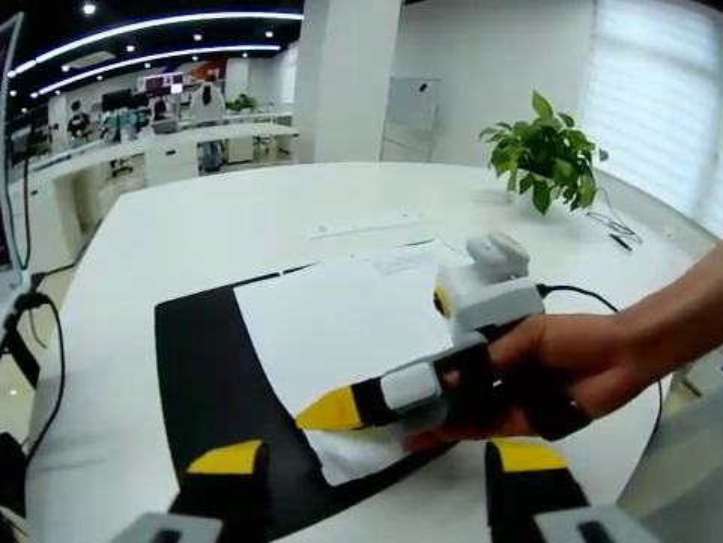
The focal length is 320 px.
Estimate the real-world distance between the spot at pixel column 574, row 230 and the spot at pixel column 317, row 66. Answer in inches.
Answer:
It's about 100.9 inches.
What's the depth of the spot at pixel column 278, row 498 in this frame in inches?
Answer:
The spot at pixel column 278, row 498 sits about 7.1 inches away.
How far away from the viewer does the spot at pixel column 396, row 167 sit in inches?
Answer:
Estimated at 46.5 inches.
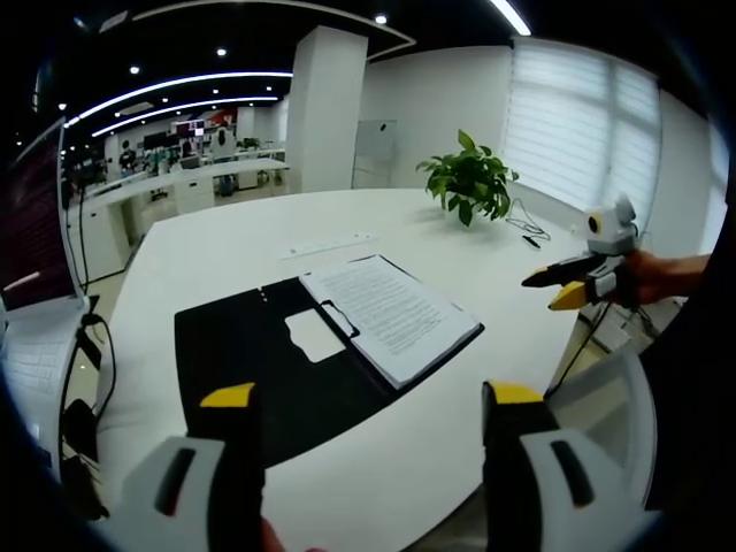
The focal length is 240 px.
Estimate the real-world distance between the spot at pixel column 246, row 322 and the spot at pixel column 269, row 253. Answer in inches.
Answer:
It's about 9.9 inches.
What's the depth of the spot at pixel column 269, row 253 in this frame in inches?
Answer:
The spot at pixel column 269, row 253 sits about 22.4 inches away.
How far away from the viewer does the spot at pixel column 482, row 309 sit in inches?
Answer:
Estimated at 18.2 inches.
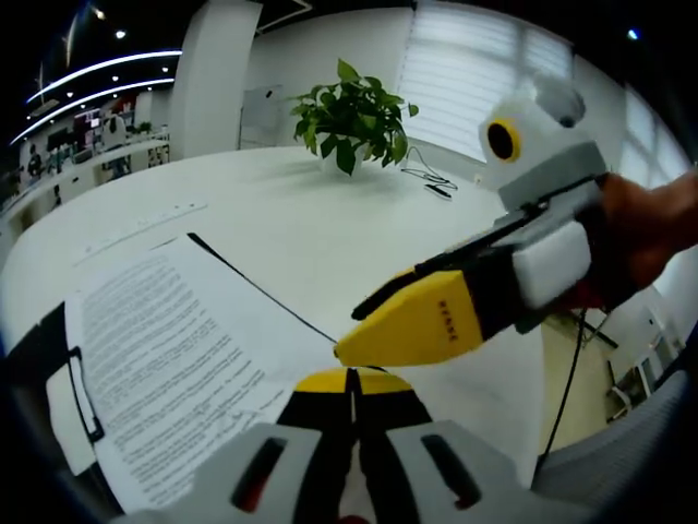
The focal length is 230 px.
Estimate the real-world distance between the spot at pixel column 286, row 330 and the spot at pixel column 414, row 157. Answer in inches.
Answer:
It's about 88.1 inches.
What's the depth of the spot at pixel column 238, row 337 in this frame in inches?
Answer:
The spot at pixel column 238, row 337 sits about 6.0 inches away.
How far away from the viewer does the spot at pixel column 387, row 71 sit in inches?
Answer:
Estimated at 68.0 inches.
